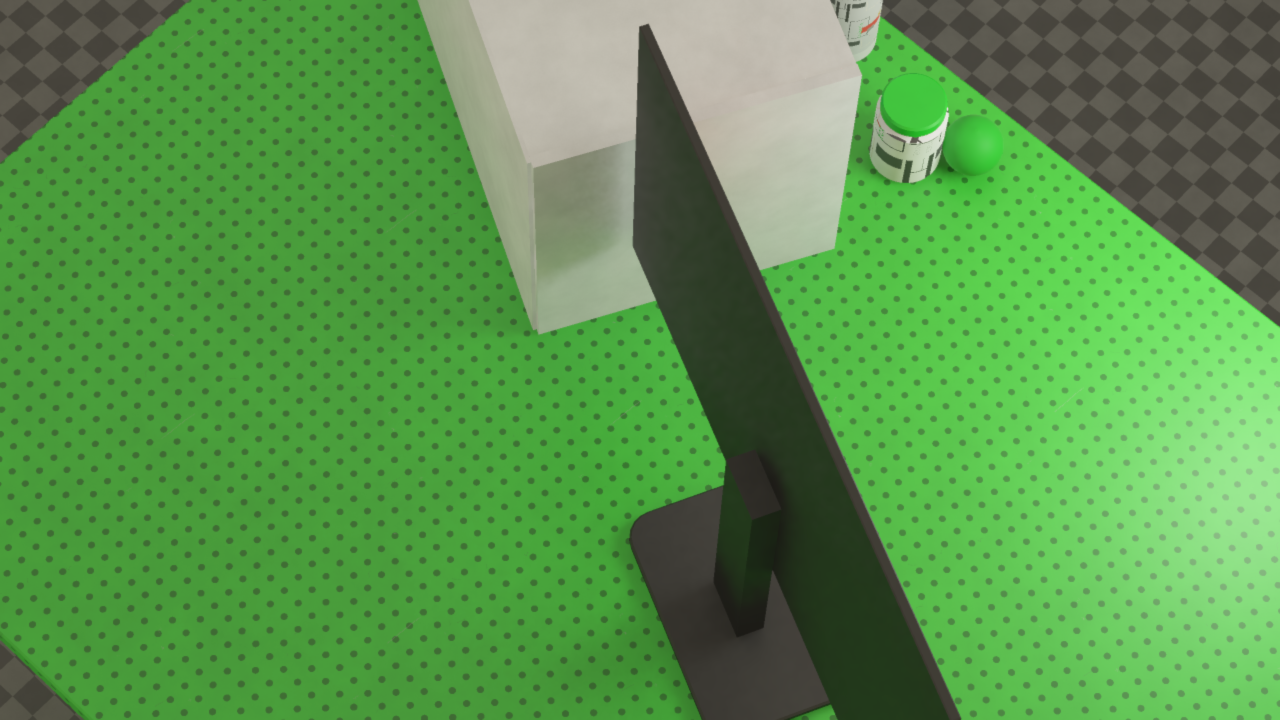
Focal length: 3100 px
Question: Are the camera and the monitor at [767, 476] separated by more than 4 ft?
Answer: Yes.

Question: Depth reading at the surface at [356, 387]? Report lengths in feet. Leave out the unit.
Answer: 9.1

Question: Report the depth value at the surface at [557, 152]. Report lengths in feet. Leave out the unit.
Answer: 8.3

